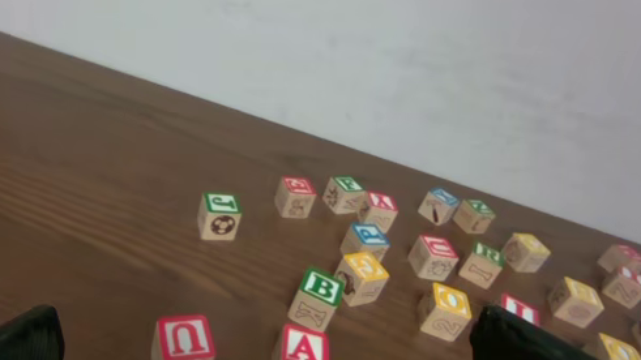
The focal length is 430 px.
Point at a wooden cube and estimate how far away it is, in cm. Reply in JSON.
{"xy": [184, 343], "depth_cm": 24.6}
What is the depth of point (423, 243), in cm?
40.5
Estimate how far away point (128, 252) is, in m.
0.335
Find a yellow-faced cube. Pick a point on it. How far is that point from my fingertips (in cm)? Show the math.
Where the fingertips would meet: at (259, 330), depth ≈ 9.5 cm
Yellow-faced cube: at (576, 303), depth ≈ 39.8 cm
Ahead = object depth − fingertip depth = 39.8 − 9.5 = 30.3 cm
Right of the fingertips ≈ 29.7 cm
Down from the fingertips ≈ 8.3 cm
Distance = √(ahead² + right² + down²) = √(30.3² + 29.7² + 8.3²) = 43.2 cm
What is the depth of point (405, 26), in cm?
53.9
